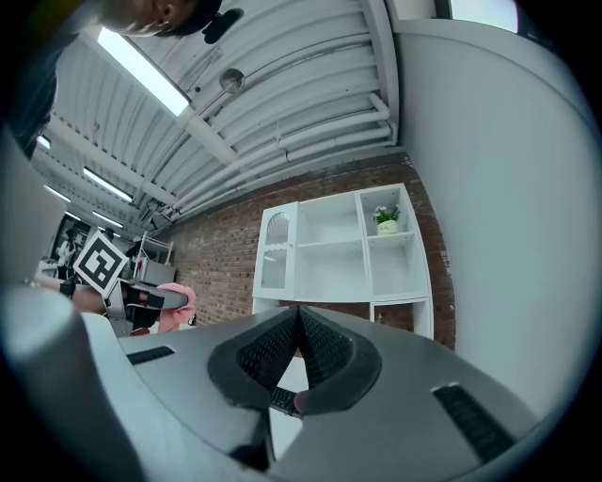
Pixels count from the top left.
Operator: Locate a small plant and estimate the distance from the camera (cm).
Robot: (385, 216), 75.0 centimeters
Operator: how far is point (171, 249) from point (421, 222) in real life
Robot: 385.6 centimeters
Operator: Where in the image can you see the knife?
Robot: no knife in view
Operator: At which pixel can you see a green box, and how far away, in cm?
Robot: not found
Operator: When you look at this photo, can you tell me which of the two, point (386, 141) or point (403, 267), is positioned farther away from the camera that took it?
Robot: point (386, 141)
